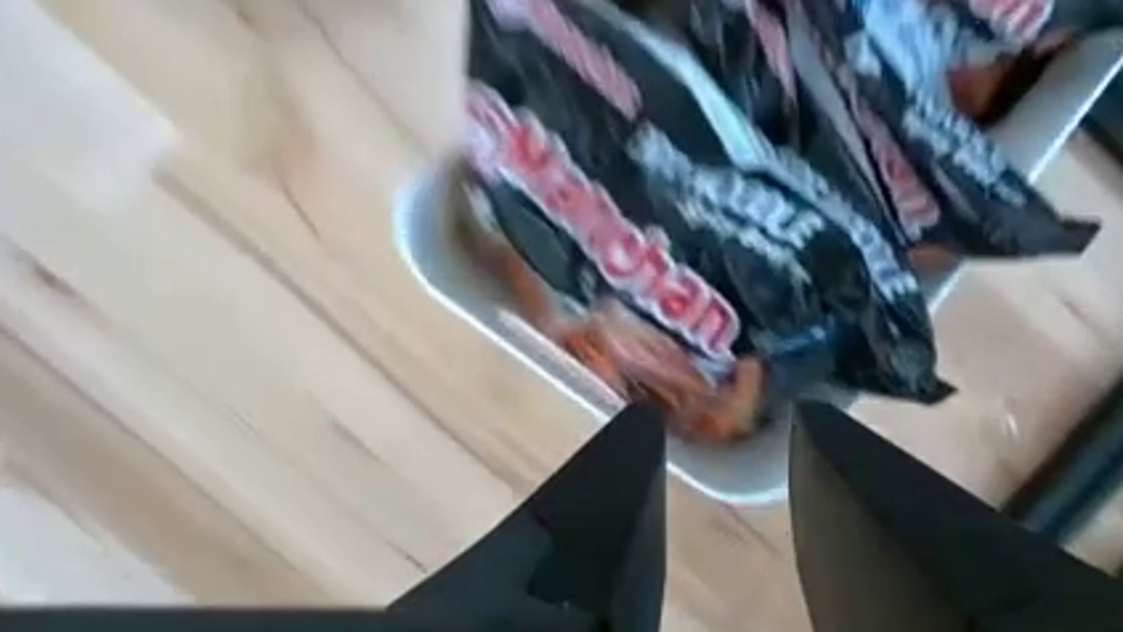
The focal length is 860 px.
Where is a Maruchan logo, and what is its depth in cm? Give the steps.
Location: (519, 155)
Opposite edges: (468, 110), (732, 345)
Size in the image = sqrt((732 - 468)^2 + (345 - 110)^2) = 353 px
True size ≈ 8.8 cm
Depth = focal length * true size / size in the image = 860 * 8.8 / 353 = 21.4 cm
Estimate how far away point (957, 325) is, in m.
0.327
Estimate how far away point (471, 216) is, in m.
0.239
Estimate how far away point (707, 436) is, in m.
0.246
